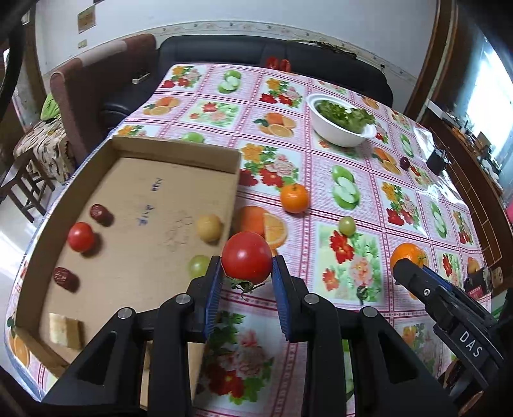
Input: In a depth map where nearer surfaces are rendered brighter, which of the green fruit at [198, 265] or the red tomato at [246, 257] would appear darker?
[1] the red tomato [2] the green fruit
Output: 2
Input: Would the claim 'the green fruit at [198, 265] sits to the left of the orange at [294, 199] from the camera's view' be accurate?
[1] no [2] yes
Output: 2
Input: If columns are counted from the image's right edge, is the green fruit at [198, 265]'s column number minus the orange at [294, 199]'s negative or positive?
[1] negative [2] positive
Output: 2
